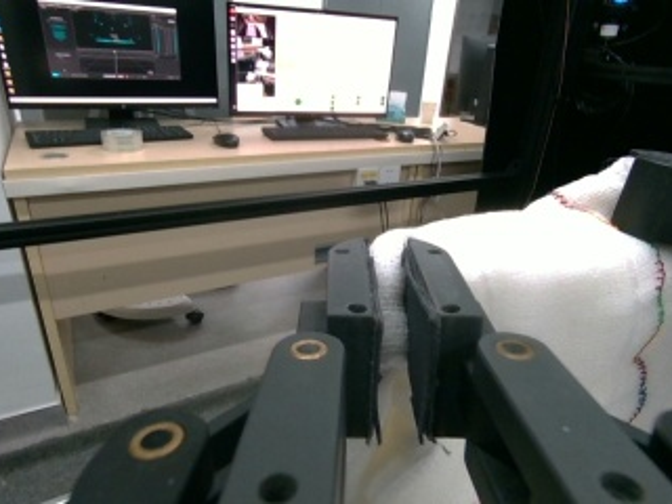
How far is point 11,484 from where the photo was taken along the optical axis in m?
1.122

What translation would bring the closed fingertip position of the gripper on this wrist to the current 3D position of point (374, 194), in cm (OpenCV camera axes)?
(8.7, -15.3, 103.7)

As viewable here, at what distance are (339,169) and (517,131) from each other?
0.546 m

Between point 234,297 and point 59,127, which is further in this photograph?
point 234,297

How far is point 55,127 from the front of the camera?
135.3 centimetres

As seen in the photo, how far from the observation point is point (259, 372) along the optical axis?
155.2 cm

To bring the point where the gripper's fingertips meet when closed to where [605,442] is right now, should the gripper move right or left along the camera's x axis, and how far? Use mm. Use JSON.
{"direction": "right", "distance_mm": 20}

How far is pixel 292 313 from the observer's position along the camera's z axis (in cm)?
189.3

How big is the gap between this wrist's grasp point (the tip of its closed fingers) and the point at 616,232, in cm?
8.8

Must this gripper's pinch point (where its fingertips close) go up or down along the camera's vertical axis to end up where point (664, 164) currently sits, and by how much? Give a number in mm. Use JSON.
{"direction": "up", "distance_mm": 35}

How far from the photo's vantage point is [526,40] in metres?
1.230

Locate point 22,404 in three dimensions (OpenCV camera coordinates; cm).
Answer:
(-85.0, 41.2, 122.7)

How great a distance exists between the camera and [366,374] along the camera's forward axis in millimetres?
83

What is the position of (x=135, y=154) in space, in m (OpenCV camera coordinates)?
(-0.532, -0.259, 1.207)

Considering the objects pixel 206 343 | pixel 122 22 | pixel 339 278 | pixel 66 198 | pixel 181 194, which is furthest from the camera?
pixel 206 343

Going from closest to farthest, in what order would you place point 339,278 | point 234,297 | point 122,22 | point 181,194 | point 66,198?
1. point 339,278
2. point 66,198
3. point 181,194
4. point 122,22
5. point 234,297

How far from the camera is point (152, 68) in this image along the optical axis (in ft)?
4.681

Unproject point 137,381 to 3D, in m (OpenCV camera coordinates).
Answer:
(-0.648, 0.421, 1.484)

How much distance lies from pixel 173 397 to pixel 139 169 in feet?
2.372

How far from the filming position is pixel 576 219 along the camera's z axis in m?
0.150

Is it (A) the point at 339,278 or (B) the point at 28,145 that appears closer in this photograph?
(A) the point at 339,278

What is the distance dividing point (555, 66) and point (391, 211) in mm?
655

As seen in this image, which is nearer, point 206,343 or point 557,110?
point 557,110

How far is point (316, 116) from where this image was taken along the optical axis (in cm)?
169.1

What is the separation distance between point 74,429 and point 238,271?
2.092 feet

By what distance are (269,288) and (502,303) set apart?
1.992m

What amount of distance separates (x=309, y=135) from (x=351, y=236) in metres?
0.372
